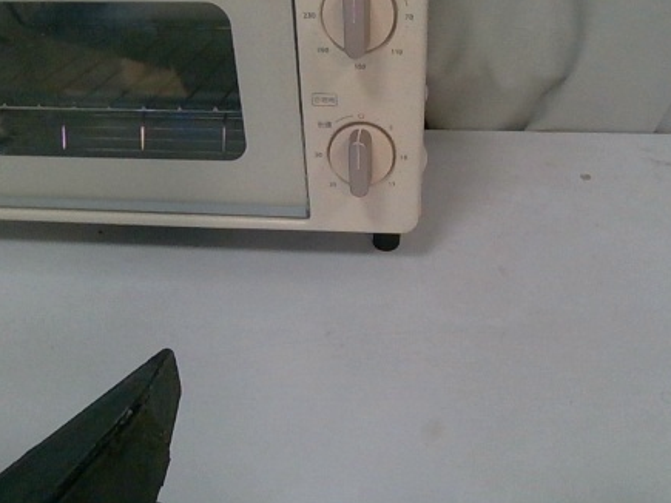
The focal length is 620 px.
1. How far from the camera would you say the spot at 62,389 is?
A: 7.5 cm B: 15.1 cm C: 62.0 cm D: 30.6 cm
D
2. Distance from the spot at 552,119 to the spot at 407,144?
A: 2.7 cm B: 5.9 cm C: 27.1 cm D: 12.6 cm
C
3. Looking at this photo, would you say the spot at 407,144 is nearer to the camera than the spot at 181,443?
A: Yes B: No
B
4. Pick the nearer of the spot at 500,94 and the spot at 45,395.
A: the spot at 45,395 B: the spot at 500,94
A
